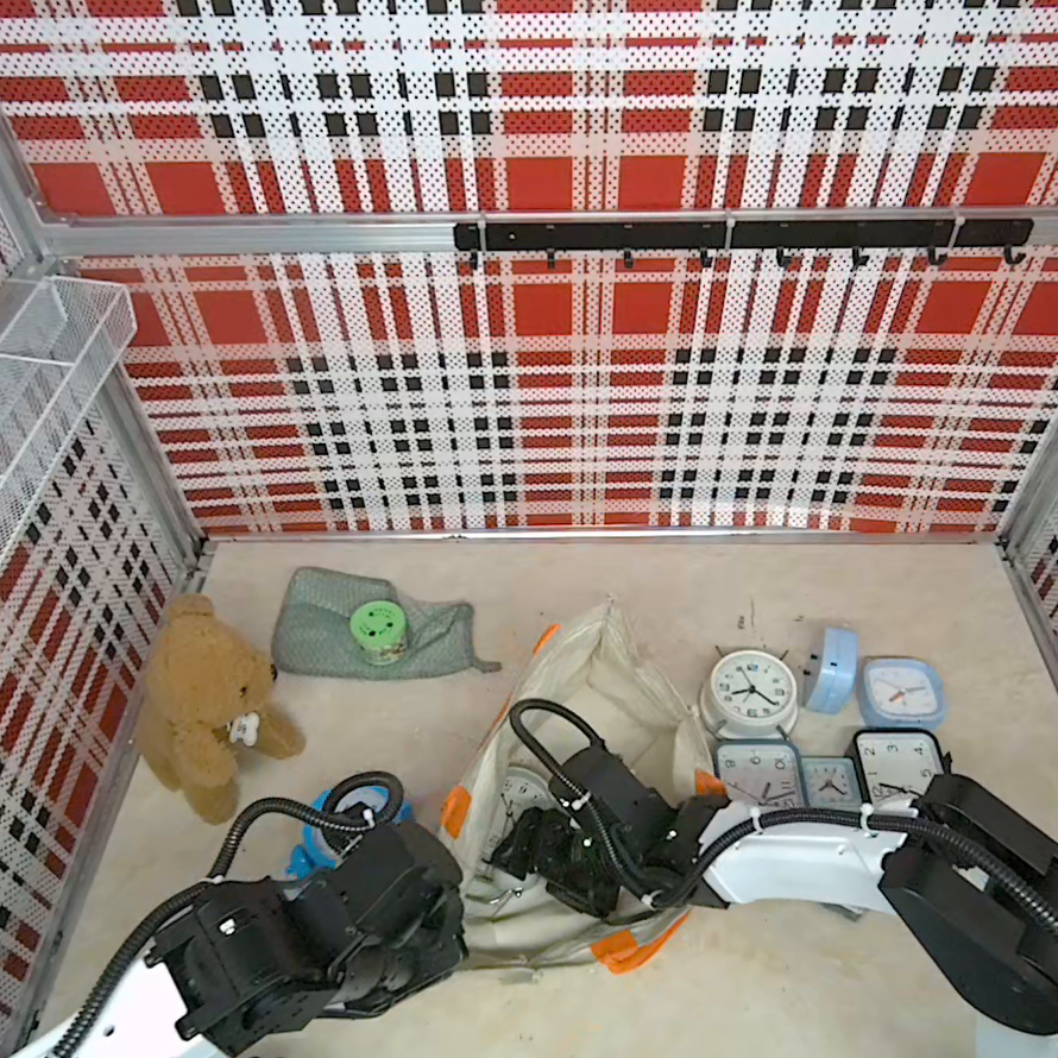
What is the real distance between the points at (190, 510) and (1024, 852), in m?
1.115
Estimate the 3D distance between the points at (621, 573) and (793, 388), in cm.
33.3
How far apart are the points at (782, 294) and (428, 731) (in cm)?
66.3
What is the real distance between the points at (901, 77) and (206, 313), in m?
0.766
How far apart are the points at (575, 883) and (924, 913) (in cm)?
37.7
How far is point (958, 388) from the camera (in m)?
1.092
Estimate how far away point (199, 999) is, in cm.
46.5
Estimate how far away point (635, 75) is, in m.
0.814
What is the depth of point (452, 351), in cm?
105.3
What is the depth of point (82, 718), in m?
1.016
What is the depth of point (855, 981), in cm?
85.3
